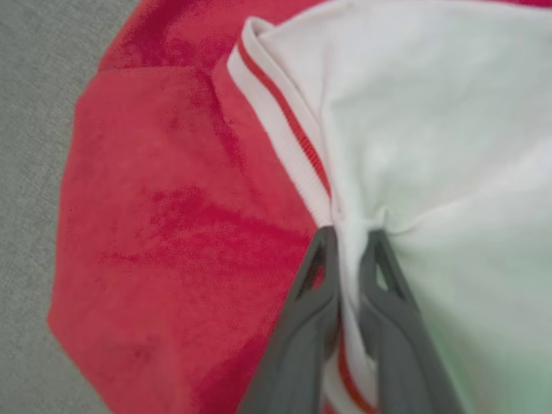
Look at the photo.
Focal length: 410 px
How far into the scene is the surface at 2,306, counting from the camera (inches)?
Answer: 7.5 inches.
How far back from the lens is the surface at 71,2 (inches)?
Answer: 7.7 inches.
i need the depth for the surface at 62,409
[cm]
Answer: 17.7 centimetres.
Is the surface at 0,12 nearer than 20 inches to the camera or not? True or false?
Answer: True.
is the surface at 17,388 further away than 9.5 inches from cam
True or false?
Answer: False.
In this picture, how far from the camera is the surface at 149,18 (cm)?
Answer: 14.3 centimetres.
